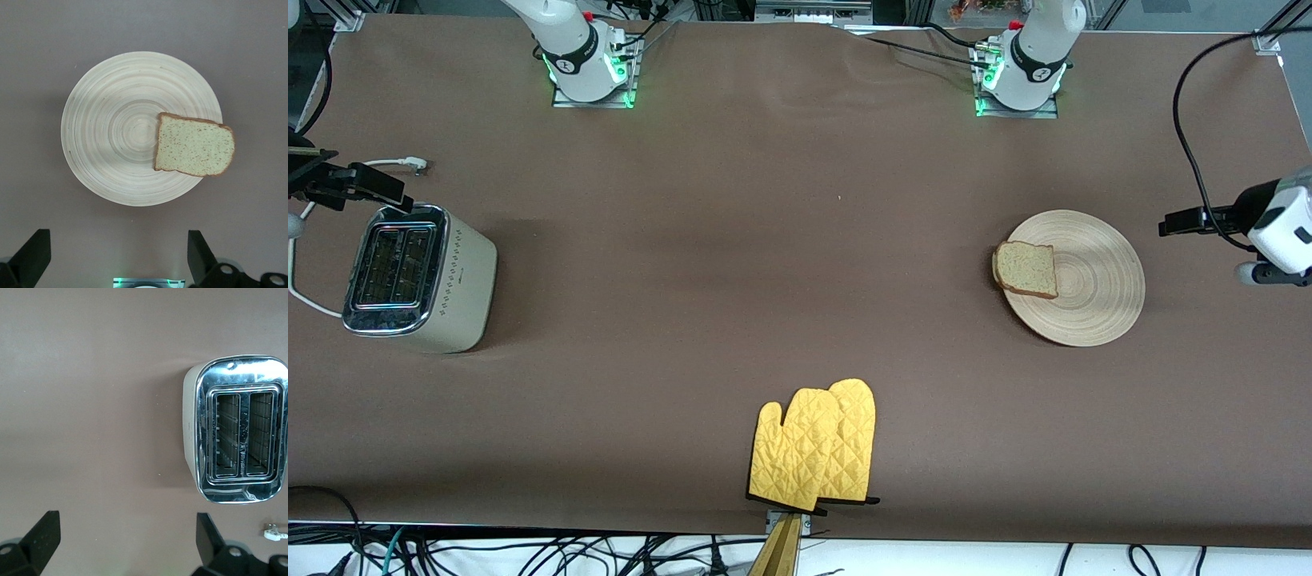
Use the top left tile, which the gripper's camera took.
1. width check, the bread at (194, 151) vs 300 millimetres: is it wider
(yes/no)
No
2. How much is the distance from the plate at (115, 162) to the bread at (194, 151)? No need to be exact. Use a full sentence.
Going straight from the plate at (115, 162) to the bread at (194, 151) covers 157 millimetres.
